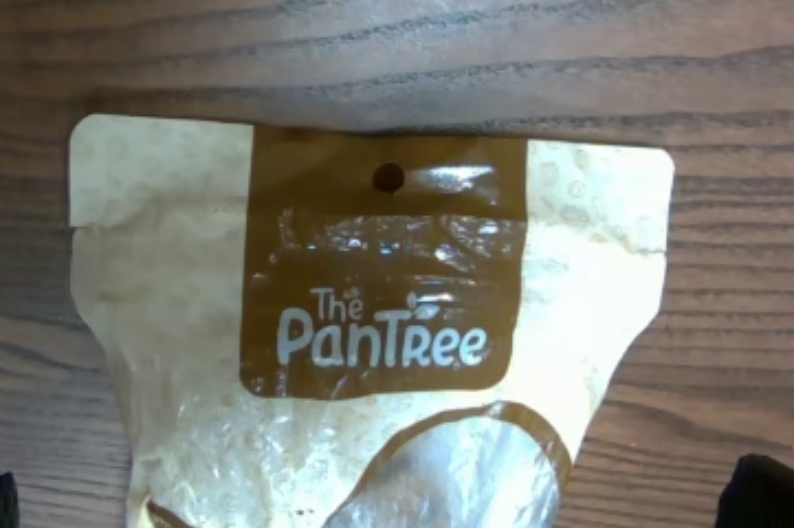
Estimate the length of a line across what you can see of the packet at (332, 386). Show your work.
True size ≈ 13.5 cm
Edges: (113, 374), (598, 402)
Size in the image = √((598 − 113)² + (402 − 374)²) = 486 px
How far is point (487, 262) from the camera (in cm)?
17.7
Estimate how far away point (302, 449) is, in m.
0.179
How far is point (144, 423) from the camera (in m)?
0.182
